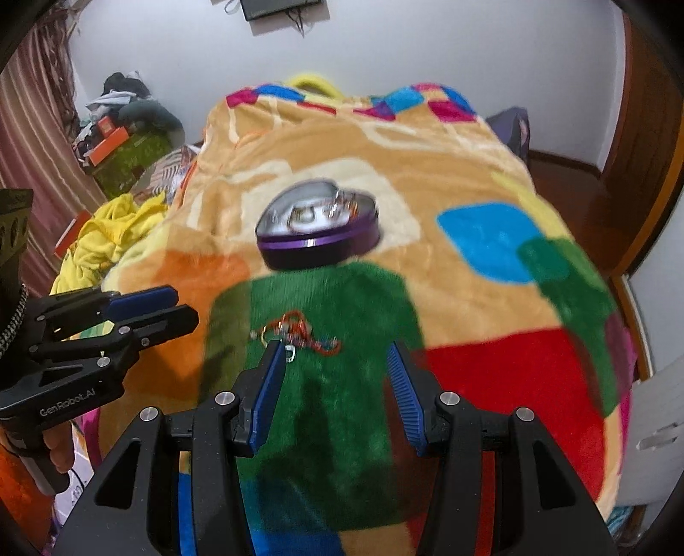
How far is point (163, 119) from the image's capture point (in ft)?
3.93

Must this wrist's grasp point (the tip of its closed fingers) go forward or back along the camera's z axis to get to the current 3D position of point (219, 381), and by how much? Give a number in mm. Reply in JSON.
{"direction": "forward", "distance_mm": 26}

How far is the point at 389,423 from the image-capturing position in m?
0.13

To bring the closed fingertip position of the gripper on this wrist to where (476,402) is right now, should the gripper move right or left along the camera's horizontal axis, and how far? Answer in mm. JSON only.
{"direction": "right", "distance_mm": 77}

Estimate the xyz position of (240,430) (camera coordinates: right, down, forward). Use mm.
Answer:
(-28, 44, 66)

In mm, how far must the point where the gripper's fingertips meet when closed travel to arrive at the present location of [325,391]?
30

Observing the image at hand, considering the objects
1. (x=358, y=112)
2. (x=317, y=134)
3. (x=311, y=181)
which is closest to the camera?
(x=311, y=181)

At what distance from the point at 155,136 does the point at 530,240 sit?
1.97 meters

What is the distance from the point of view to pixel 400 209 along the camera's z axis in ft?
0.78

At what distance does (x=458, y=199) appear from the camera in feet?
0.75

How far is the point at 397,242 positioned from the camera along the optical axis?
0.21m

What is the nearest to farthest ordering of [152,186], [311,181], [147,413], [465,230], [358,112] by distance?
[147,413], [465,230], [311,181], [358,112], [152,186]

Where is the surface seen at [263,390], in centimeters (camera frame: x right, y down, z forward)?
(-2.4, 3.7, 8.4)

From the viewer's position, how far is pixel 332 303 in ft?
0.60

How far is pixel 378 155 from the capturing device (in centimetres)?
29.8

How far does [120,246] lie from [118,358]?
1.918 feet

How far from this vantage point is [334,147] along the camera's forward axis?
31.4cm

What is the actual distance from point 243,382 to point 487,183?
0.29 m

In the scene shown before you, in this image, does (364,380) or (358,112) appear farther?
(358,112)

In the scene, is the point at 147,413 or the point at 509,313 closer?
the point at 147,413

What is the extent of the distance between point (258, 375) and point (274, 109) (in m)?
0.64

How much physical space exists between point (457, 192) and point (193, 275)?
0.27 m

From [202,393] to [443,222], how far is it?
0.23m

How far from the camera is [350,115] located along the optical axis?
59.6 centimetres

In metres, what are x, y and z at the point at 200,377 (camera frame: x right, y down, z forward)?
(-0.090, 0.064, 0.154)

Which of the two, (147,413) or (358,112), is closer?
(147,413)

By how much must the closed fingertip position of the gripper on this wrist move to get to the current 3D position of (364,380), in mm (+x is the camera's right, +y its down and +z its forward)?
(17, 19, 15)
